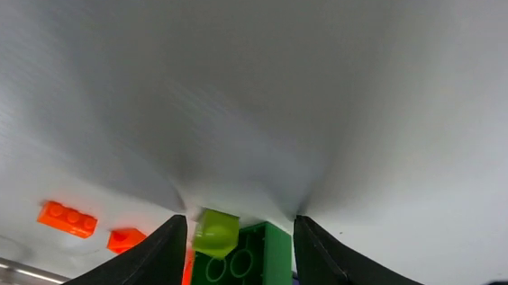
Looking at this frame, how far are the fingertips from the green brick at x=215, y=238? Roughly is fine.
around 1 centimeter
